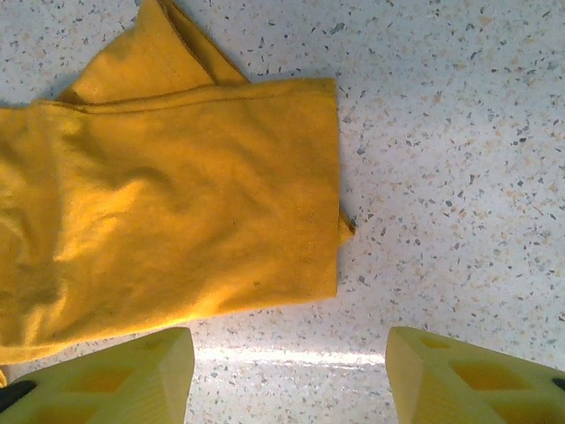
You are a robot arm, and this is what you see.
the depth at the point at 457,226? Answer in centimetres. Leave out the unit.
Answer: 17.2
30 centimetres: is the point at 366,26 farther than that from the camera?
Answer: No
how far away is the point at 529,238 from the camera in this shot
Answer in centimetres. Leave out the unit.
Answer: 16.7
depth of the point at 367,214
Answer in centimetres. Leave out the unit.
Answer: 18.0
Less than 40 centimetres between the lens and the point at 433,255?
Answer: Yes
